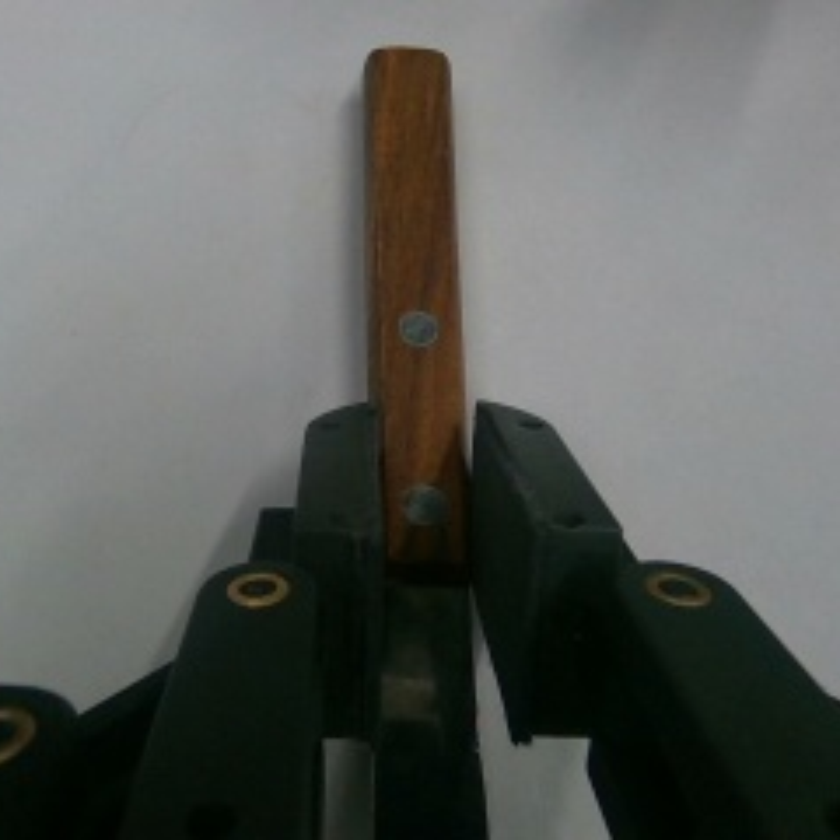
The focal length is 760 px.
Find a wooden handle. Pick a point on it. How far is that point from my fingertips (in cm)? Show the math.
Where the fingertips would meet: pixel (418, 470), depth ≈ 11.4 cm
Wooden handle: pixel (418, 379), depth ≈ 9.6 cm
Forward = object depth - fingertip depth = 9.6 - 11.4 = -1.8 cm
Right of the fingertips ≈ -0.1 cm
Down from the fingertips ≈ -1.3 cm
Straight-line distance = √(forward² + right² + down²) = √((-1.8)² + (-0.1)² + (-1.3)²) = 2.2 cm
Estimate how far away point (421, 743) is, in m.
0.076
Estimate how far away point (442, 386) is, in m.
0.096
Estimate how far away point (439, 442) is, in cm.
9.3
